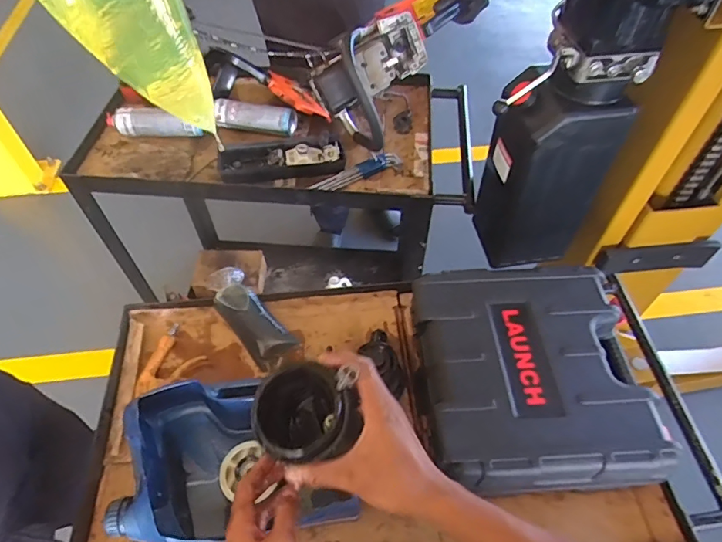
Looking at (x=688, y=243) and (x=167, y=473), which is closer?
(x=167, y=473)

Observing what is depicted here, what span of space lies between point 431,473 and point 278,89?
100.4cm

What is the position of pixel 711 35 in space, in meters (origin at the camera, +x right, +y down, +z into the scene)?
(0.549, -0.369, 0.750)

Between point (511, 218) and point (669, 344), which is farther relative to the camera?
point (669, 344)

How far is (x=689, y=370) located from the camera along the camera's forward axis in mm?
1706

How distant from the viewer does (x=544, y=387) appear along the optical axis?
64.1 cm

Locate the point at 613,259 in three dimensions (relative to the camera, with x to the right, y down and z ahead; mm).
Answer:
(604, -27, 1144)

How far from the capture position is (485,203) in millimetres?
1080

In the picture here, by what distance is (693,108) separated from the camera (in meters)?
0.829

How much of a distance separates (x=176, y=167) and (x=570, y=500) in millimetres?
1002

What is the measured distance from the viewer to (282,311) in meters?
0.854

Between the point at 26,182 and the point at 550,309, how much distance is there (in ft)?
7.660

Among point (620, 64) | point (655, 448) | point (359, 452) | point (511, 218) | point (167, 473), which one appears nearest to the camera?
point (359, 452)

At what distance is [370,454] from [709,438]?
6.013 feet

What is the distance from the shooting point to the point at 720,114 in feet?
2.906

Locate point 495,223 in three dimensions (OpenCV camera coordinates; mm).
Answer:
(305, -107, 1083)

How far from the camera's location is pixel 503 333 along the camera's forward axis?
69.7 cm

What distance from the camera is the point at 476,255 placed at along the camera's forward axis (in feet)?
4.684

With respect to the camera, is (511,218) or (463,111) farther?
(463,111)

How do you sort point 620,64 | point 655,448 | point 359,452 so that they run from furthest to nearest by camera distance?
1. point 620,64
2. point 655,448
3. point 359,452

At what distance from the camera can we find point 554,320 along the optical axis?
71.0 centimetres

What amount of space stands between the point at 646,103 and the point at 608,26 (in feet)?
0.586

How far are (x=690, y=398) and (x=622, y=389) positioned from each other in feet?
4.585
